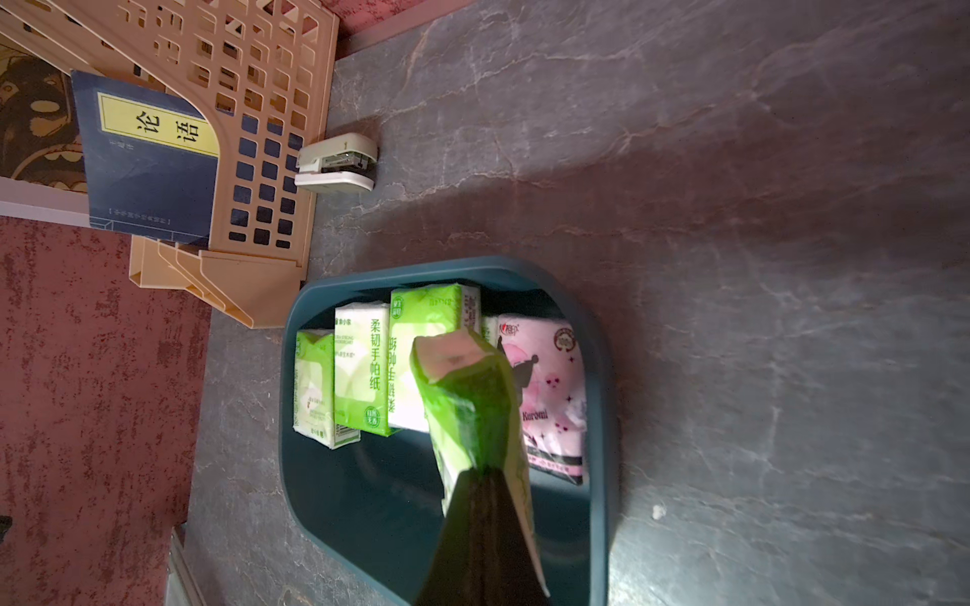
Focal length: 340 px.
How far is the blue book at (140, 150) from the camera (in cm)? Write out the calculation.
True size ≈ 12.9 cm
Endpoints: (127, 232), (151, 90)
Size in pixels = √((151 - 127)² + (232 - 90)²) = 144 px
Distance = focal length × true size / size in pixels = 340 × 12.9 / 144 = 30.5 cm
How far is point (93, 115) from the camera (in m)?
0.298
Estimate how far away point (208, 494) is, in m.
0.522
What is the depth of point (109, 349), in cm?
51.7
